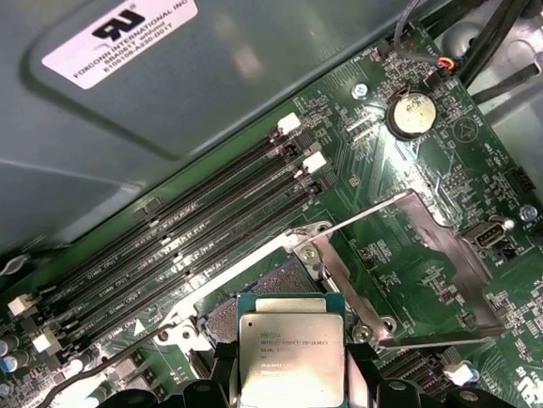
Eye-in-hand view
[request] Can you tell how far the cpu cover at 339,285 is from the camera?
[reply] ~17.2cm
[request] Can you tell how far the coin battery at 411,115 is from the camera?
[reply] ~17.7cm
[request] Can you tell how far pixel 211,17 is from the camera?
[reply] ~8.7cm
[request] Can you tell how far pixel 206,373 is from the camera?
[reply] ~17.9cm
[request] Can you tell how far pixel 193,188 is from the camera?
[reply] ~18.2cm
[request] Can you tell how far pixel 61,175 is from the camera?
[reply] ~11.6cm
